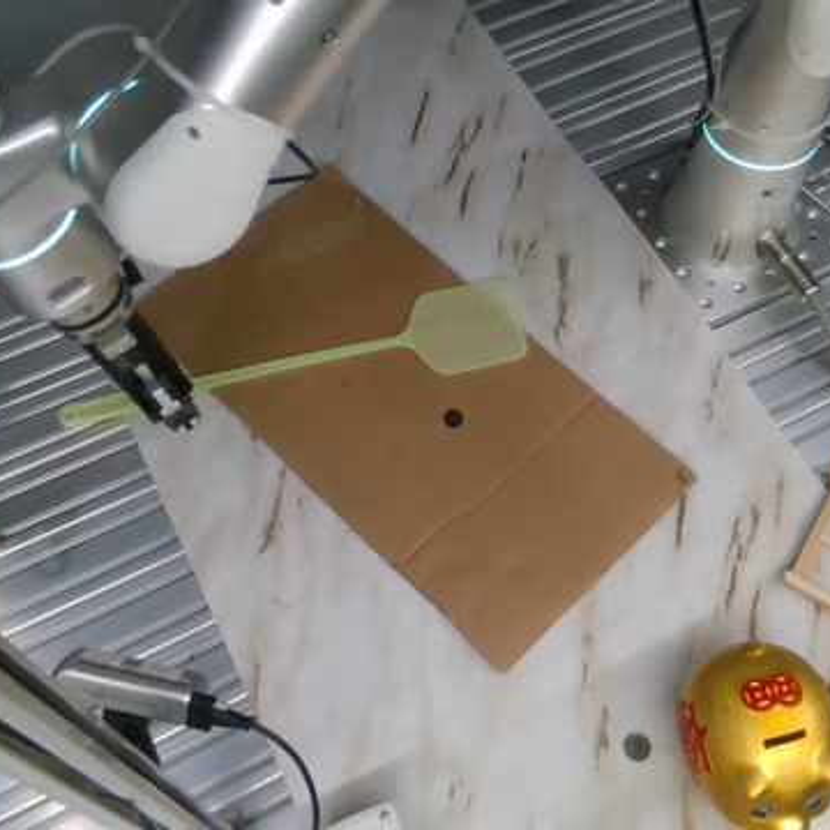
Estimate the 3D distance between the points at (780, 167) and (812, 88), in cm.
10.5
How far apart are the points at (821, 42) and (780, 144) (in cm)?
13.3
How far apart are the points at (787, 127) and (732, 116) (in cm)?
5.4
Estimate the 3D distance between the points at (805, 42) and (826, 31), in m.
0.020
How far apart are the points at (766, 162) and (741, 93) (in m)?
0.086
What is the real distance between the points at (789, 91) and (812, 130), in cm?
7.5
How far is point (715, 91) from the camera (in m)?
1.049
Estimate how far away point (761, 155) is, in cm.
106.2
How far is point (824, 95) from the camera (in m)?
1.002
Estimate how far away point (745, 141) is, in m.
1.053
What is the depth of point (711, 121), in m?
1.075
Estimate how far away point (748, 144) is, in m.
1.054
